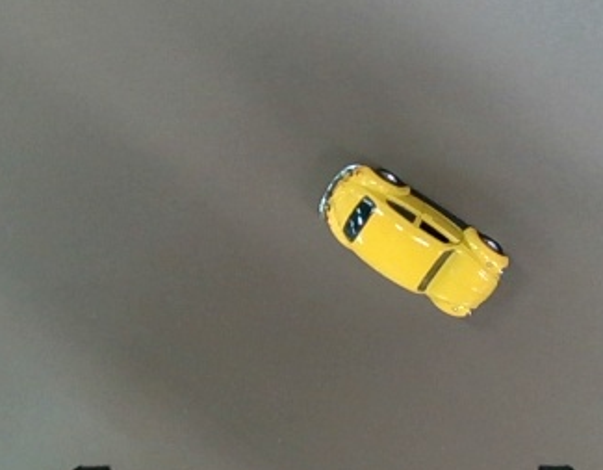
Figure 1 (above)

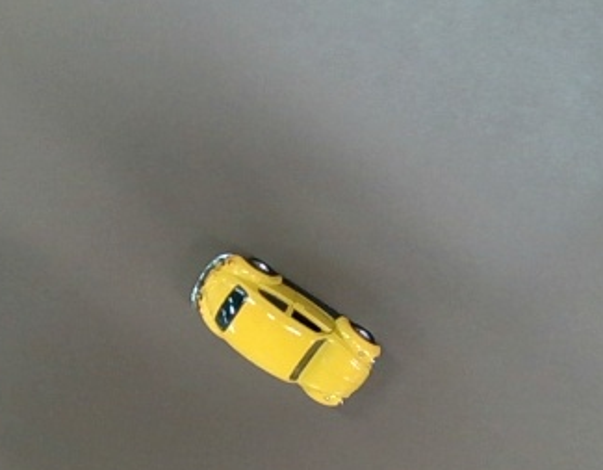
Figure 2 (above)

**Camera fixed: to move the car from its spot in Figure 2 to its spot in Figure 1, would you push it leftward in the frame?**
no

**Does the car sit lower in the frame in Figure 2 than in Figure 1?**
yes

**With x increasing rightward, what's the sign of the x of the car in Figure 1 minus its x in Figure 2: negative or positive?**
positive

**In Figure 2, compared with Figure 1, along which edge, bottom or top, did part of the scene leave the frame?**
bottom

